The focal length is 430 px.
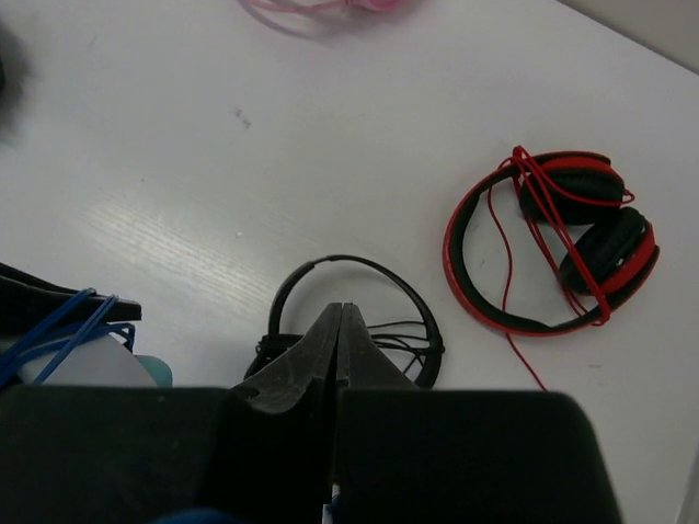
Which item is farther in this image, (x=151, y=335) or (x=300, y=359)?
(x=151, y=335)

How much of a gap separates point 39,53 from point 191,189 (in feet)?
0.70

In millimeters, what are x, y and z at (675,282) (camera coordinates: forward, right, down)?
(435, 339, 21)

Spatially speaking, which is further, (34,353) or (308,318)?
(308,318)

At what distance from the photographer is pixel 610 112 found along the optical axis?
464mm

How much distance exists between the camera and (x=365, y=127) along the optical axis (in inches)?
17.50

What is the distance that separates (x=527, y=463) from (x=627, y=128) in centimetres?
54.7

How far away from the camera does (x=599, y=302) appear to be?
14.21 inches

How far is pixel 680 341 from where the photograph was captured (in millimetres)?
424

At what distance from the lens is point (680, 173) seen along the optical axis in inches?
17.98

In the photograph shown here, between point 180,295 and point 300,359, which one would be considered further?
point 180,295

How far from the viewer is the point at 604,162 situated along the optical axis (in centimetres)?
37.6

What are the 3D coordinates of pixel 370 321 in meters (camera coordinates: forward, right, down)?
(0.411, 0.020, 0.057)

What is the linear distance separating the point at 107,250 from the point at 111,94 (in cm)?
16.1

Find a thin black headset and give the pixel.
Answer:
(328,262)

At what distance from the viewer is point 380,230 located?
427 millimetres

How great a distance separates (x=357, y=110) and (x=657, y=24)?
1.131 feet

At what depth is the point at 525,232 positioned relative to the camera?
1.425 feet
